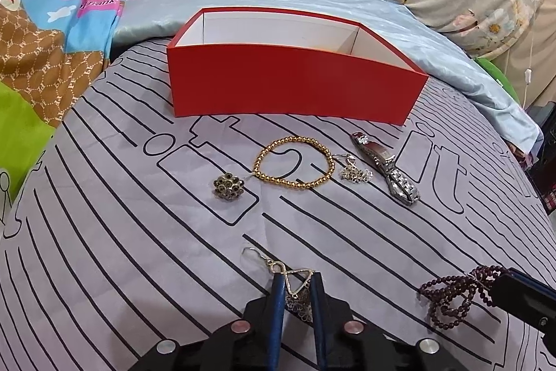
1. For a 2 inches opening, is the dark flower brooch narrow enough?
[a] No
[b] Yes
b
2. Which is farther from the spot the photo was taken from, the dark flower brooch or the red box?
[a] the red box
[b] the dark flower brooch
a
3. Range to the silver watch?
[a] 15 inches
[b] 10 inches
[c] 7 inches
c
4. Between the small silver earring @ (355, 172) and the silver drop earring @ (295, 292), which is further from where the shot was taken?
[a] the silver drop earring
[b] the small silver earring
b
